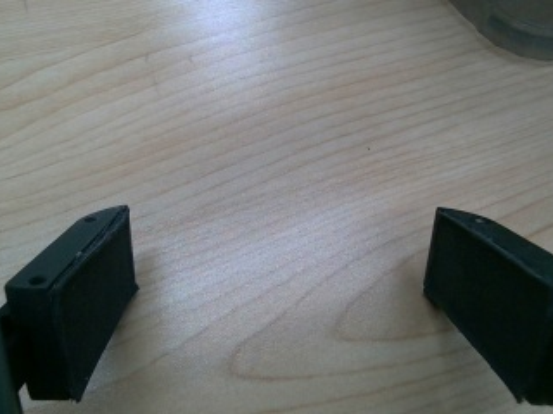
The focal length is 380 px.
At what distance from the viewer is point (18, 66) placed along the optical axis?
0.445 feet

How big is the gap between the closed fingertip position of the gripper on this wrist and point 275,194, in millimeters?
12

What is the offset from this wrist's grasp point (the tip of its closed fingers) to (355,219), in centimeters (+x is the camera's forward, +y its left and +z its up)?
(0.0, -2.3, 0.4)

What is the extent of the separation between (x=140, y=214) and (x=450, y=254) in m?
0.083

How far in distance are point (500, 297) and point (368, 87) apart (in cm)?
9.3

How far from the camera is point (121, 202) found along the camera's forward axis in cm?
11.1

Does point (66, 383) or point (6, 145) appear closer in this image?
point (66, 383)

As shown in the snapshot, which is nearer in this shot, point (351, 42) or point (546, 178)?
point (546, 178)

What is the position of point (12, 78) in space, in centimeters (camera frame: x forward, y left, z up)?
(13.3, 9.9, 4.8)

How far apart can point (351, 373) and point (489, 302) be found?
1.45 inches

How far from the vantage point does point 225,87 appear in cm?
13.7

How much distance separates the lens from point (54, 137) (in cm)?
12.1

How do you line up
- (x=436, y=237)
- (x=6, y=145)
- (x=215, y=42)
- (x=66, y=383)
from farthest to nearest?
(x=215, y=42) → (x=6, y=145) → (x=436, y=237) → (x=66, y=383)

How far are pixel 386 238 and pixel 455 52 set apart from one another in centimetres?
9.0

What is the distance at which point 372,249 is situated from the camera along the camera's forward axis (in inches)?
4.33

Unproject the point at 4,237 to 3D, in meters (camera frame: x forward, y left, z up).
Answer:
(0.103, 0.080, -0.009)

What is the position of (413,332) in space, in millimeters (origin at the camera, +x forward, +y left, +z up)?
(99, -35, -32)

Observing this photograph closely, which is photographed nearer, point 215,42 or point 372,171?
point 372,171

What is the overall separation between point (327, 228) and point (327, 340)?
0.104ft

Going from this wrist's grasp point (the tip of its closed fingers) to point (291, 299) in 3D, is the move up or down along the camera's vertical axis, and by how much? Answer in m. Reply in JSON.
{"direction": "down", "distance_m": 0.017}

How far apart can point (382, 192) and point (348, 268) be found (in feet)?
0.093

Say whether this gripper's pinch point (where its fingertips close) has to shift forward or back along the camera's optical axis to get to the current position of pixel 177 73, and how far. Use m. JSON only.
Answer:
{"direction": "forward", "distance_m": 0.025}

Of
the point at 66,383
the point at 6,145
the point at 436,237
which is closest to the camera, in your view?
the point at 66,383

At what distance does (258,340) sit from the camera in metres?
0.095

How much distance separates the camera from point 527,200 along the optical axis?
121 millimetres

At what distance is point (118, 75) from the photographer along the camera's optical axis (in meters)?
0.136

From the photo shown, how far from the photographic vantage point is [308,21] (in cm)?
15.7
